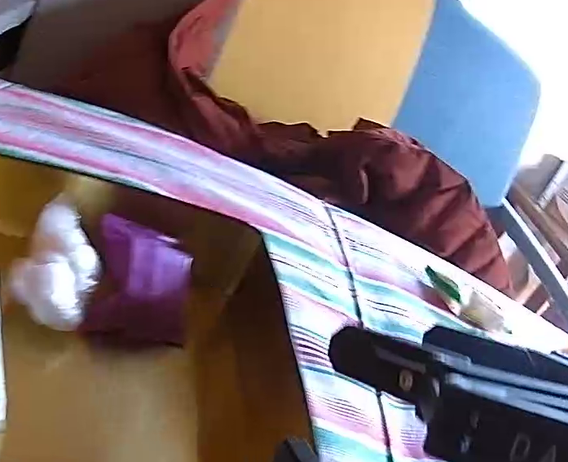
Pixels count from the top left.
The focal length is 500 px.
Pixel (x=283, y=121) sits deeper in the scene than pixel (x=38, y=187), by 75.0cm.
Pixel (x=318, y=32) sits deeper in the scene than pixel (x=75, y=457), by 78.0cm.
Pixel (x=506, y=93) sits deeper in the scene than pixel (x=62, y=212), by 86.1cm.
